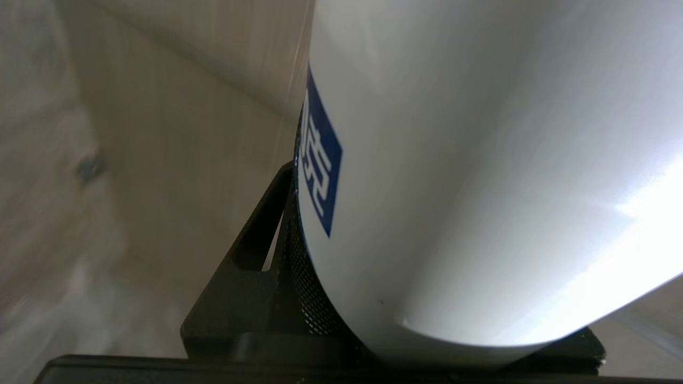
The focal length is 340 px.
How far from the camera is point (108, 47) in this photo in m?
0.76

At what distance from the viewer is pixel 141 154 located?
0.95 metres

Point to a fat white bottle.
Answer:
(480, 160)

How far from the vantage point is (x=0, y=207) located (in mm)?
828
